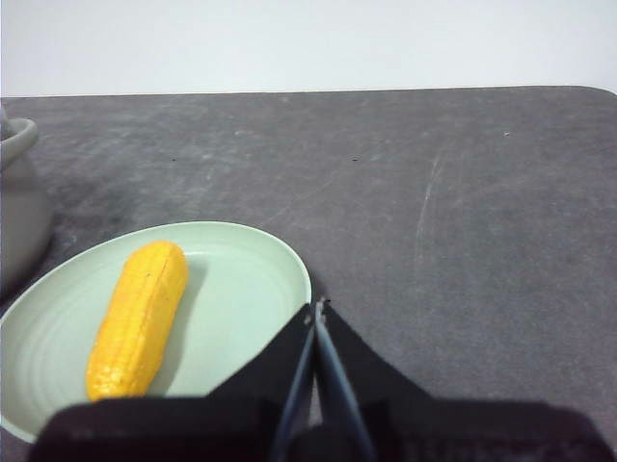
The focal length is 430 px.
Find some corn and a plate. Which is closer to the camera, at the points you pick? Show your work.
Corn: at (125, 361), depth ~ 23.4 cm
Plate: at (249, 283), depth ~ 32.5 cm
Depths: 23.4 < 32.5
Answer: corn
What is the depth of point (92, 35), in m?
0.760
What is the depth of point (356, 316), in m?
0.297
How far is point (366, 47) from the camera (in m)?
0.709
